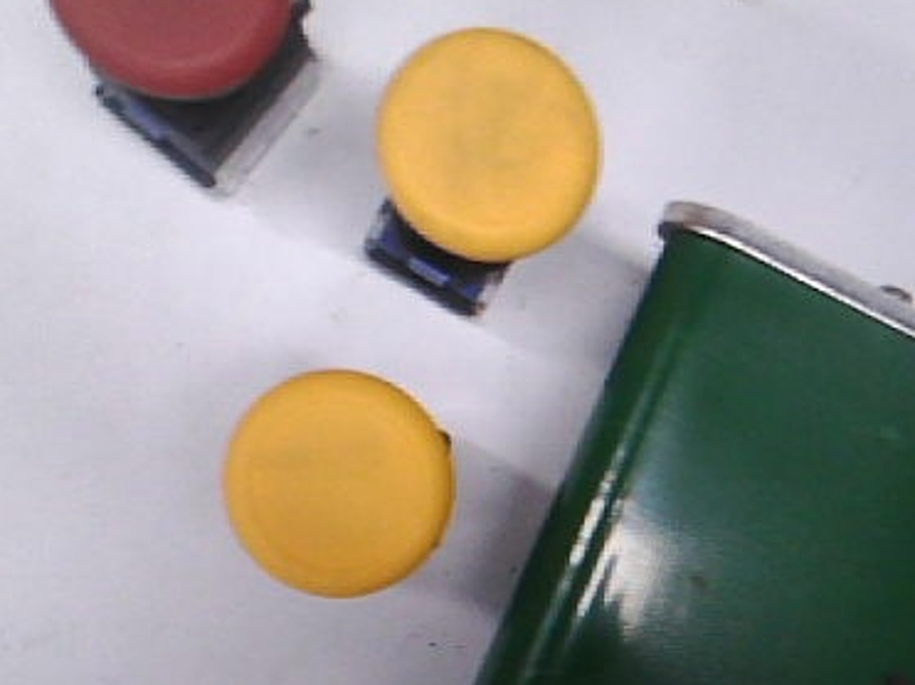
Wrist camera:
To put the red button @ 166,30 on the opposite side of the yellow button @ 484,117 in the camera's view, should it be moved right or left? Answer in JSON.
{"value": "right"}
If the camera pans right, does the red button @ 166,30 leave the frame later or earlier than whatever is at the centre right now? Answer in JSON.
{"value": "earlier"}
